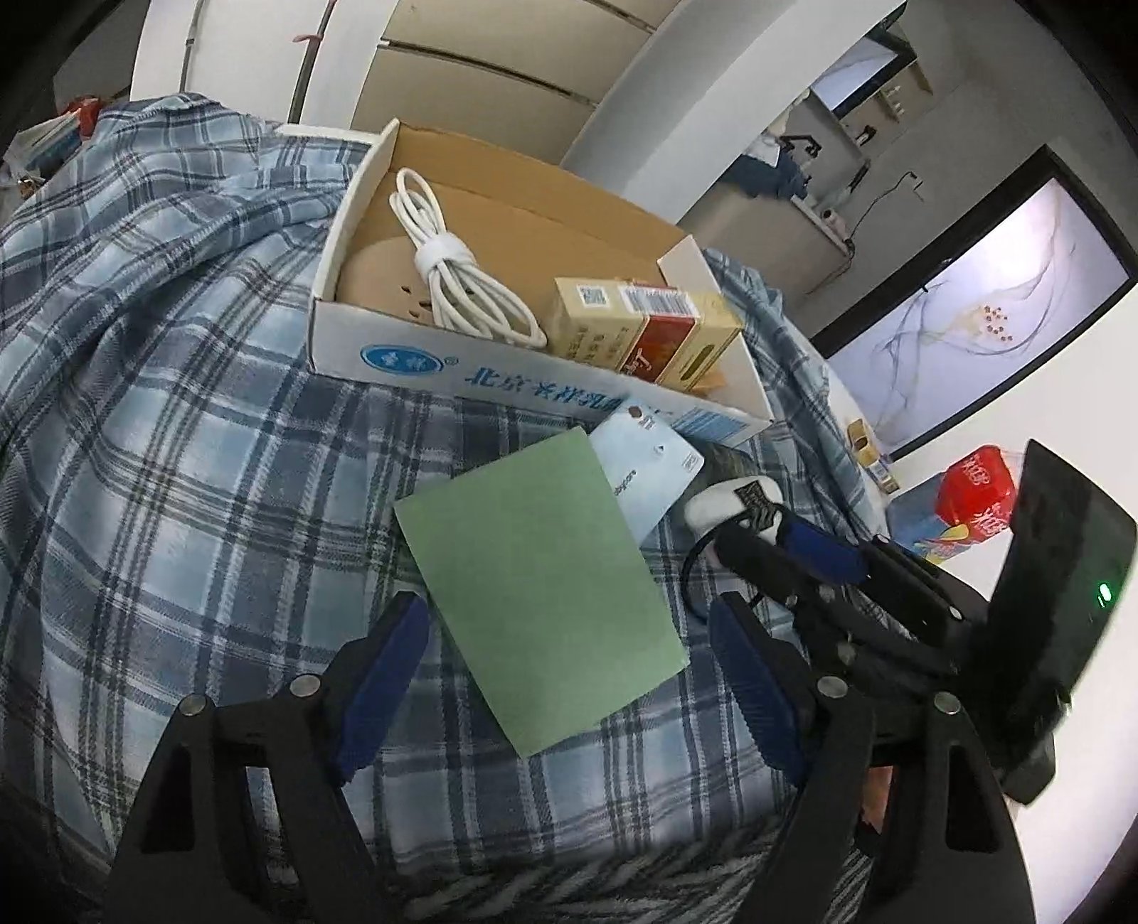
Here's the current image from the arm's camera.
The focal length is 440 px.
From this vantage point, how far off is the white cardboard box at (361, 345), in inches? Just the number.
5.4

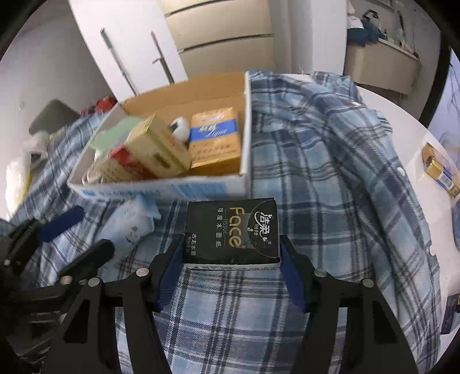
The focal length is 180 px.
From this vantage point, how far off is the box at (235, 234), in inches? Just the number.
4.3

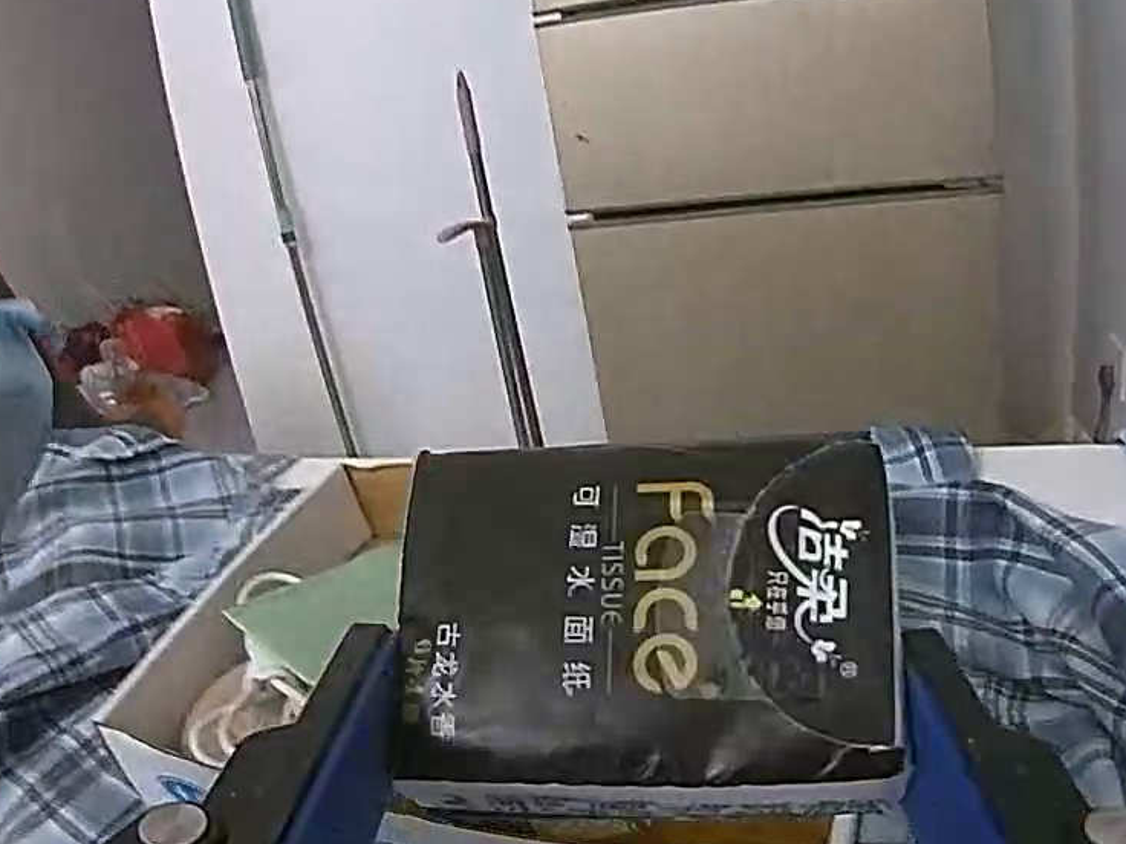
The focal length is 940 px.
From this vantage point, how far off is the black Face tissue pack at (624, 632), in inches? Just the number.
4.4

